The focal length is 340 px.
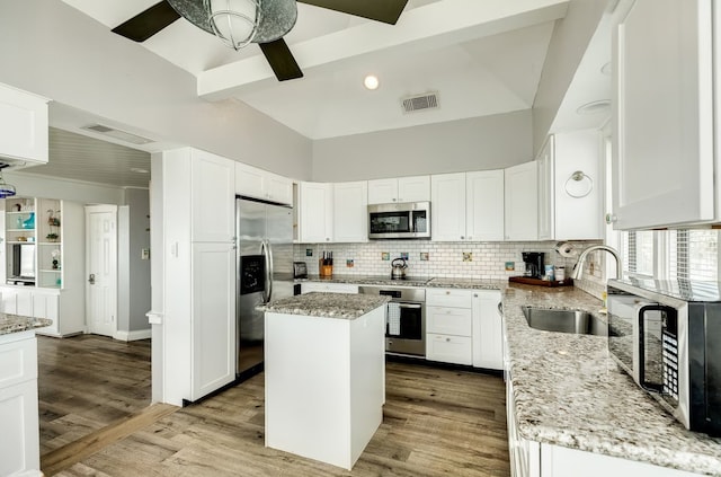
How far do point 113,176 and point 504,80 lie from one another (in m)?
5.21

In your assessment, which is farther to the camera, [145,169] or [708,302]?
[145,169]

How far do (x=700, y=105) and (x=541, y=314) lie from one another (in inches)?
71.5

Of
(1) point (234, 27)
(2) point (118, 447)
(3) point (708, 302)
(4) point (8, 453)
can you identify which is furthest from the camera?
(2) point (118, 447)

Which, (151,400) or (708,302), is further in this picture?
(151,400)

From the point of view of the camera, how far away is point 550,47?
2.64m

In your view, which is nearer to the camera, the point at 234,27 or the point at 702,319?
the point at 702,319

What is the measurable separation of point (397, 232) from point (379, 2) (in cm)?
282

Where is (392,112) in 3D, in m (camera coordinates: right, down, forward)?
(0.41, -1.59, 4.29)

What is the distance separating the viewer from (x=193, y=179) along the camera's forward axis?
289 cm

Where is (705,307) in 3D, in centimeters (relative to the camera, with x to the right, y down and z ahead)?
(71, 14, 70)

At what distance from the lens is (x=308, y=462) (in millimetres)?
2127

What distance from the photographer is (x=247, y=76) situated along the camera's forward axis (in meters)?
2.65

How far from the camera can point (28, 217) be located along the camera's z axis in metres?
5.70

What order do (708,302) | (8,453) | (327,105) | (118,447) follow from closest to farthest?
(708,302) → (8,453) → (118,447) → (327,105)

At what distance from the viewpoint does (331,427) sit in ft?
6.88

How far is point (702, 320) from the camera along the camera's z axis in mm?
700

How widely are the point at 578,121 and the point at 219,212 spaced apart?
296cm

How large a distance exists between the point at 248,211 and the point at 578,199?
291cm

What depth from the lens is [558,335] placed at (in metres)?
1.52

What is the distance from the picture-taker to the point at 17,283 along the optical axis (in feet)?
18.7

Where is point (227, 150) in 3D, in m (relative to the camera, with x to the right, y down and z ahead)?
(-1.30, -0.86, 3.31)

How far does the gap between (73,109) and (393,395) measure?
3.17 meters
